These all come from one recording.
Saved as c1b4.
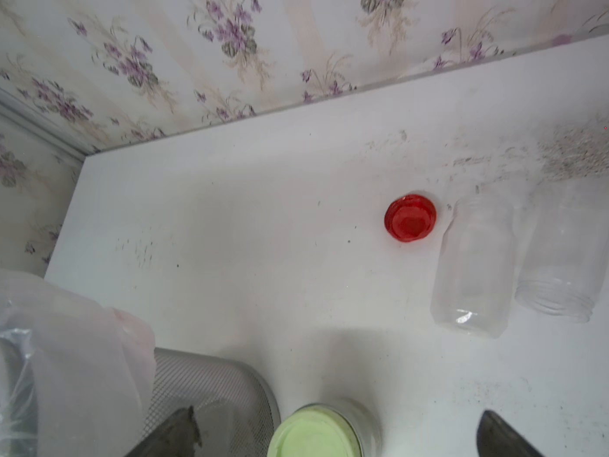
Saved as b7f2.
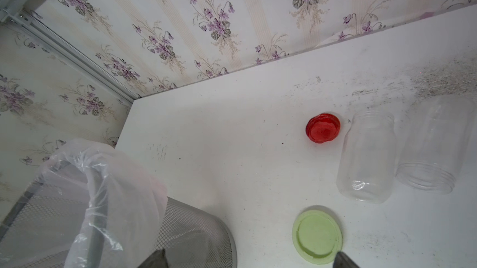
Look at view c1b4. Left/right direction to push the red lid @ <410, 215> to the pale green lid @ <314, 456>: left.
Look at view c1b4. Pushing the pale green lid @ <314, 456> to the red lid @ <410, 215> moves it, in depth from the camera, farther
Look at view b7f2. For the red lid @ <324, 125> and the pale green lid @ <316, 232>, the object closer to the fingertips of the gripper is the pale green lid.
